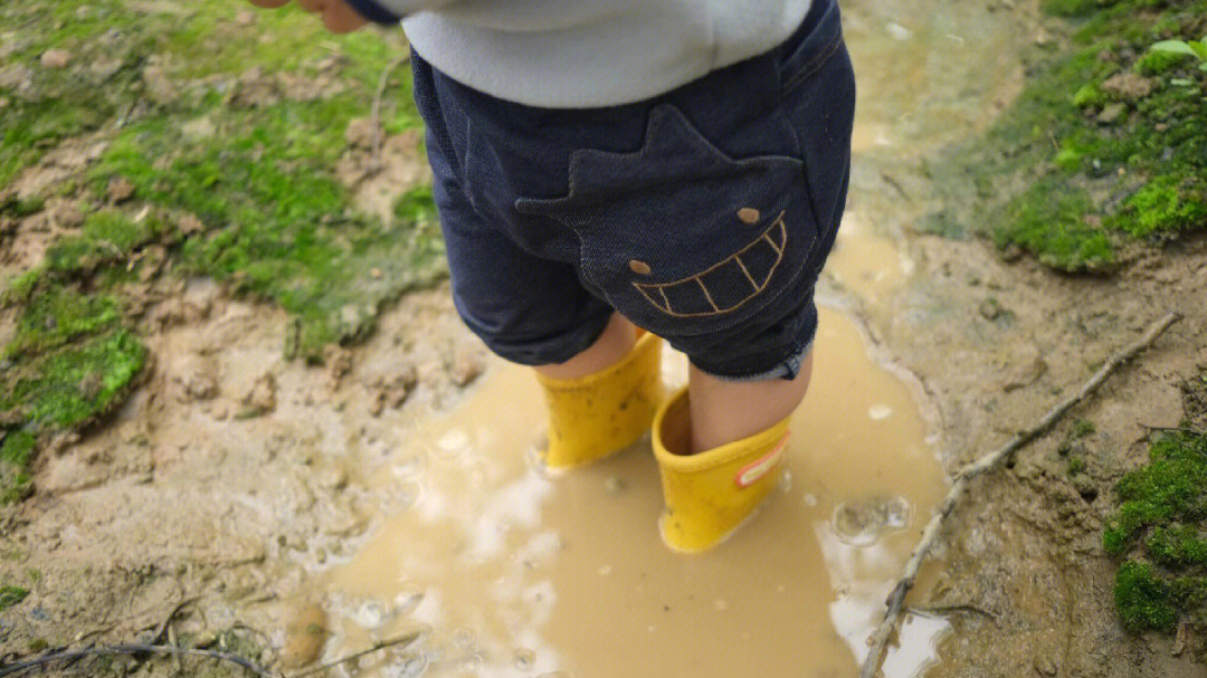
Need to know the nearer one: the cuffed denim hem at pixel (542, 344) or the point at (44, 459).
The cuffed denim hem at pixel (542, 344).
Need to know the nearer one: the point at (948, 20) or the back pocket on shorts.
The back pocket on shorts.
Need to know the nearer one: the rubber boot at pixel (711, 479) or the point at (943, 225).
The rubber boot at pixel (711, 479).
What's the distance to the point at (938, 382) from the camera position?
About 99.4 centimetres.
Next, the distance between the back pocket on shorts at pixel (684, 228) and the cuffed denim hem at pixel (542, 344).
About 21.2 centimetres.
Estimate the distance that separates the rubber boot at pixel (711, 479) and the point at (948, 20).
About 63.5 centimetres.
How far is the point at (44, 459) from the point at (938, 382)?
About 68.0 centimetres.
